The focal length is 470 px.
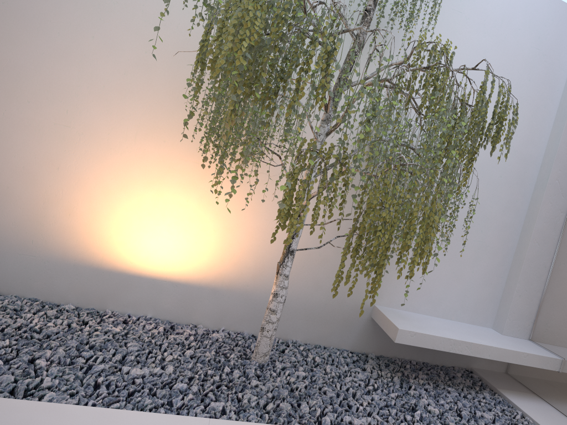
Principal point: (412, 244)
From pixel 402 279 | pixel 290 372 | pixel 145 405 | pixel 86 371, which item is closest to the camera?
pixel 145 405

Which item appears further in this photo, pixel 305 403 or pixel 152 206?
pixel 152 206

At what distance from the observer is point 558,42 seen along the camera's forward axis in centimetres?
415

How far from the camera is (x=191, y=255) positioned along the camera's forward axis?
11.1 ft

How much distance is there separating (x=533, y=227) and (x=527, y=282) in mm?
488

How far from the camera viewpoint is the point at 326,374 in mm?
3233

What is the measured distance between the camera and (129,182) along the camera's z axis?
10.5 ft

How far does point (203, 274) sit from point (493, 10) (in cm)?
311

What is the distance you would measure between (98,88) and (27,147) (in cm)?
57

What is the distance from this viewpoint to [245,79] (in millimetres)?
2218

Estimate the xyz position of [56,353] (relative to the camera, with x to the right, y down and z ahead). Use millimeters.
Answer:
(-1840, 566, 2407)

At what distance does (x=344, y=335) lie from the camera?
3.83 m

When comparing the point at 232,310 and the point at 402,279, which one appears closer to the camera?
the point at 232,310

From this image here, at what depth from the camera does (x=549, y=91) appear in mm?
4179

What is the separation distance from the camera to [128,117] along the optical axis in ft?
10.3

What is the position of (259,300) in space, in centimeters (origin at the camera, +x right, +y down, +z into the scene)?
(-118, 44, 357)

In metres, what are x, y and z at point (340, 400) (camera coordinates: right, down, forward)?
(-0.43, 0.94, 2.79)

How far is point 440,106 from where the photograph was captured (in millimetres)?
2489

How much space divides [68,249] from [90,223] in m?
0.21

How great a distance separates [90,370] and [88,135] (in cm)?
164

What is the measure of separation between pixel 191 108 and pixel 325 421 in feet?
7.66

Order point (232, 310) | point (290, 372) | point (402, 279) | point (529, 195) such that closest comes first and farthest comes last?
point (290, 372)
point (232, 310)
point (402, 279)
point (529, 195)
